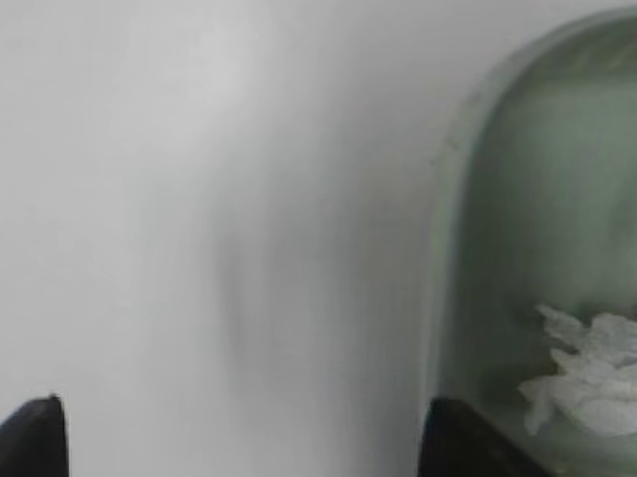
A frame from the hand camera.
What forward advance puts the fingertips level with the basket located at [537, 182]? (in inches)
5.0 in

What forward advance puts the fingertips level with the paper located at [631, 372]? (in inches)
4.6 in

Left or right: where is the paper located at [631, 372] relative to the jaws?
Right

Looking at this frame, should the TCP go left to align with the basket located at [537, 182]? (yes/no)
No

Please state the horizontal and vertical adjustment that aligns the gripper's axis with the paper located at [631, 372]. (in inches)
5.0 in to the right, then 2.0 in down

